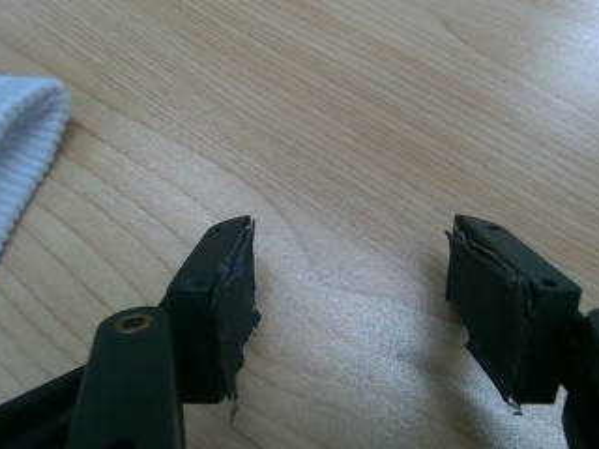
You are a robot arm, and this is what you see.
* **Euclidean the light wooden counter at (390, 113)–point (375, 51):** 2.9cm
* **spatial distance point (341, 294) to point (566, 403):** 5.6cm
* **viewer distance to point (341, 294):** 11.0cm
* **the light wooden counter at (390, 113) depth:** 13.5cm
* **dist point (203, 154) to point (45, 262):** 5.5cm
* **farther object (point (566, 403) | point (203, 154)):** point (203, 154)
